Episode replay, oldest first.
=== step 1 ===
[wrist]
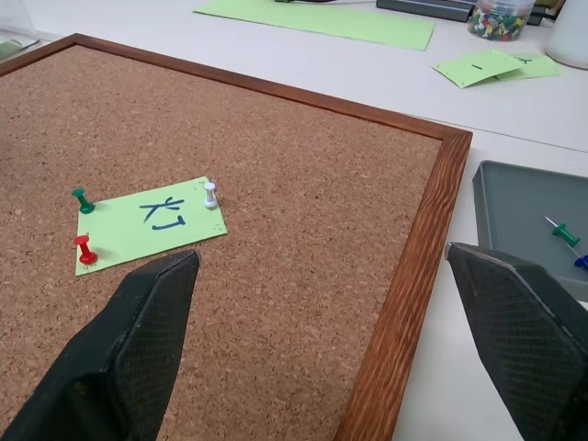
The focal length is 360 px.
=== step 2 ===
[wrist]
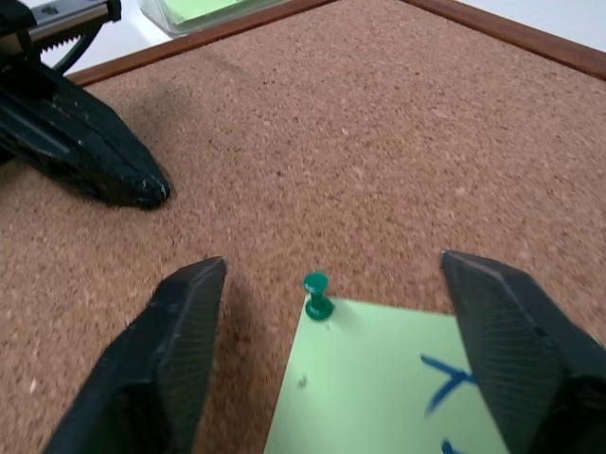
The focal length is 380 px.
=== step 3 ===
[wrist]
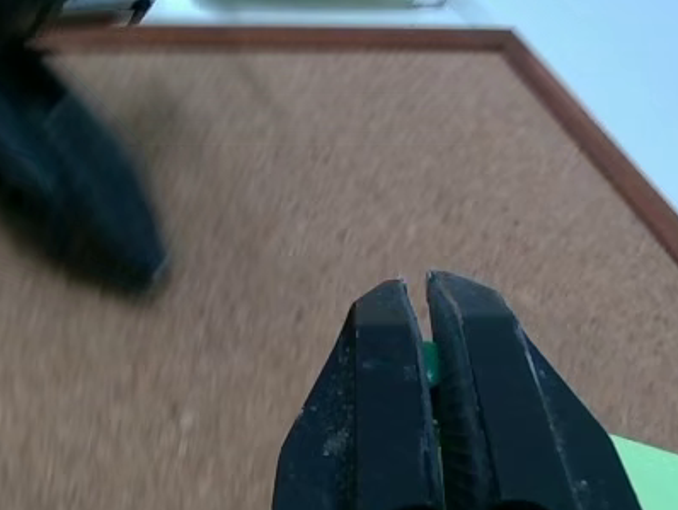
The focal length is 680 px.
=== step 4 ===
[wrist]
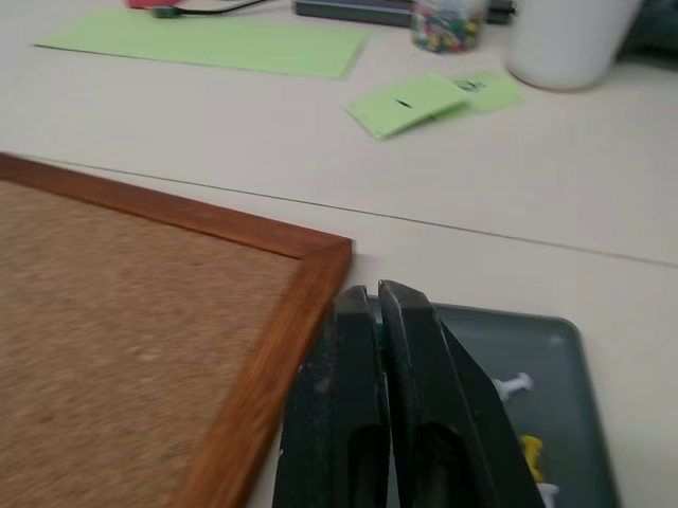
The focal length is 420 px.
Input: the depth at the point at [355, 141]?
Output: 27.4 cm
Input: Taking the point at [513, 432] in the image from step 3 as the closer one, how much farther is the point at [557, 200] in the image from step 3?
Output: 18.4 cm
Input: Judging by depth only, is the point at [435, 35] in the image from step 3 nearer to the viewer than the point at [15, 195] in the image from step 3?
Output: No
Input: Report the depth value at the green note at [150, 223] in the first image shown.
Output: 19.2 cm
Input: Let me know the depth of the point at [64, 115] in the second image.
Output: 13.2 cm
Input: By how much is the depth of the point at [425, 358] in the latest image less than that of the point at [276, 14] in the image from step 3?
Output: 23.6 cm
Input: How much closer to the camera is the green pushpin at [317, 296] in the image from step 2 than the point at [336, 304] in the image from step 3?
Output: 9.6 cm
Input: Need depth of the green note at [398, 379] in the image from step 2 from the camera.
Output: 9.0 cm
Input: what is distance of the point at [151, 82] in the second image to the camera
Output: 20.3 cm
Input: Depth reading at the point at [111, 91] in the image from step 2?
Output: 20.2 cm
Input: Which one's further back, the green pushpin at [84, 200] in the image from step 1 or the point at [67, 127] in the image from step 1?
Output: The point at [67, 127] in the image from step 1
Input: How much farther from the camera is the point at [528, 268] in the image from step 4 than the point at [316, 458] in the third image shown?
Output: 13.6 cm
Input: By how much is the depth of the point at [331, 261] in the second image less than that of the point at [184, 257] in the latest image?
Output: 7.7 cm
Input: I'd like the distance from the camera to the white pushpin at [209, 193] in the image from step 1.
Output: 19.4 cm
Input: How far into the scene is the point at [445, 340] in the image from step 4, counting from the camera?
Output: 7.2 cm
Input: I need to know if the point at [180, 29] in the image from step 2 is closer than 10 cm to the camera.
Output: No
